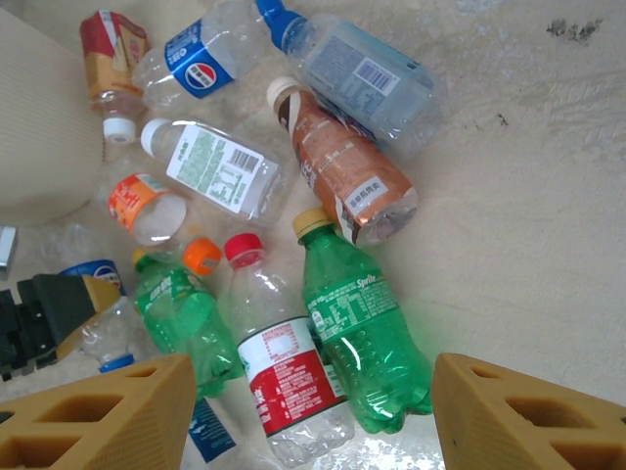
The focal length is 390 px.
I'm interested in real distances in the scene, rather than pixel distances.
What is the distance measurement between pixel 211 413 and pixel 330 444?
0.424 feet

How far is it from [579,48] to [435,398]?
0.29 meters

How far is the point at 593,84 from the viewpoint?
10.18 inches

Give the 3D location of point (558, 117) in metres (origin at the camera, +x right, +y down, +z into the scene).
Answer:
(0.172, -0.080, 0.265)

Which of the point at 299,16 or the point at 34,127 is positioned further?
the point at 34,127

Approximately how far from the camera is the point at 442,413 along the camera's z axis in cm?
8.7

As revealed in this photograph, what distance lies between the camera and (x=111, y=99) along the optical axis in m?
0.39

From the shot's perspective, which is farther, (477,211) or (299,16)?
(299,16)

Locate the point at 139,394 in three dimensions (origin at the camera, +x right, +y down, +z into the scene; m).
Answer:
(-0.032, 0.030, 0.071)

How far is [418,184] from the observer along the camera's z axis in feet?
0.99

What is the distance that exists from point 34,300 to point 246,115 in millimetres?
240

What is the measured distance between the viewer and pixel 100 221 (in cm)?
44.7

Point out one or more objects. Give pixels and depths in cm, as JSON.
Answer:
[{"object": "brown bottle", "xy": [348, 176], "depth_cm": 25.9}, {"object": "white-labelled bottle", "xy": [215, 170], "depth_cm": 33.3}, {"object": "red-labelled bottle", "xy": [289, 377], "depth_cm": 25.8}, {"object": "Pepsi bottle", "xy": [201, 64], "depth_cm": 34.4}, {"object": "green Sprite bottle", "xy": [367, 343], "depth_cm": 24.8}, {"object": "pale blue label", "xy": [362, 73], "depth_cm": 27.1}]

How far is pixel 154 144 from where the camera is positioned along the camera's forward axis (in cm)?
36.9

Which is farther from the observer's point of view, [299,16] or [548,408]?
[299,16]

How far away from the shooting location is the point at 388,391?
0.24 m

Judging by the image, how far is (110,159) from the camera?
449 millimetres

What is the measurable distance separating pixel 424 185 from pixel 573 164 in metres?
0.10
